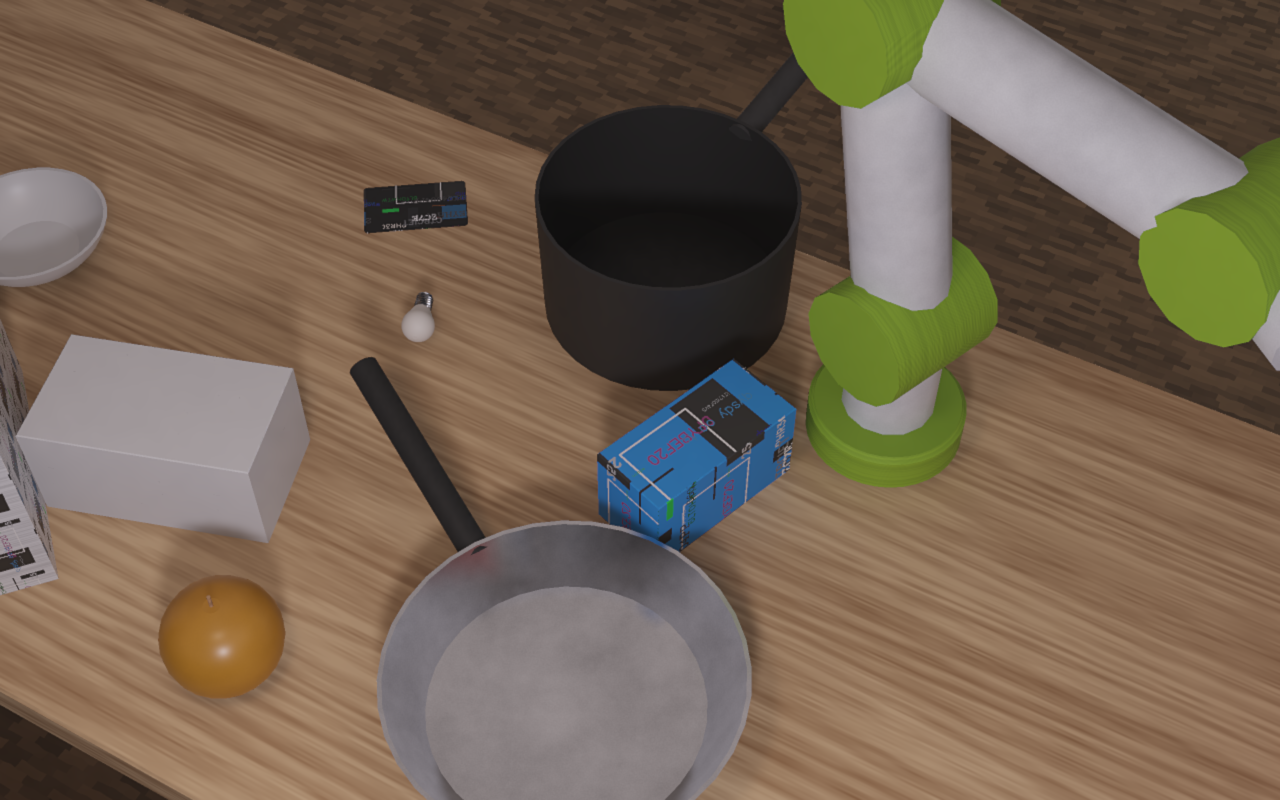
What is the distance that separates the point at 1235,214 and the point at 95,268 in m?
0.886

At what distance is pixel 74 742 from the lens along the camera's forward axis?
3.684 ft

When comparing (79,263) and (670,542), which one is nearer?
(670,542)

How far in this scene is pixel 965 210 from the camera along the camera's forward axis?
8.437 ft

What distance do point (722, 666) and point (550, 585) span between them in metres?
0.139

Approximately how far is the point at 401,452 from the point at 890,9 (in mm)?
460

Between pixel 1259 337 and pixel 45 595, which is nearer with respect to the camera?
pixel 1259 337

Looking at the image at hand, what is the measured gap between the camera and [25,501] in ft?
3.693

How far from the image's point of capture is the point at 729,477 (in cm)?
118.0

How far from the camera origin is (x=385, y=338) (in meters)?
1.325

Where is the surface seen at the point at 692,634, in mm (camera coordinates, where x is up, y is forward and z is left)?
(-158, 1141, -35)

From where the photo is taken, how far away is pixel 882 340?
111.9 cm

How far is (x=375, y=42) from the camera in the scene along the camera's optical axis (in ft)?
9.261

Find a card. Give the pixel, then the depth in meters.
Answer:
(415, 207), 1.418 meters

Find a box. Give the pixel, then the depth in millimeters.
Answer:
(166, 437), 1156 millimeters

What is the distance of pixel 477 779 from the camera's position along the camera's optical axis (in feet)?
3.545

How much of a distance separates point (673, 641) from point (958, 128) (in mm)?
1724

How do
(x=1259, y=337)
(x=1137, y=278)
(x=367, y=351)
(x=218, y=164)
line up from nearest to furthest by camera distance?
1. (x=1259, y=337)
2. (x=367, y=351)
3. (x=218, y=164)
4. (x=1137, y=278)

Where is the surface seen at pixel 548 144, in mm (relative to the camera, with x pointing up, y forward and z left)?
(402, 2664, 144)
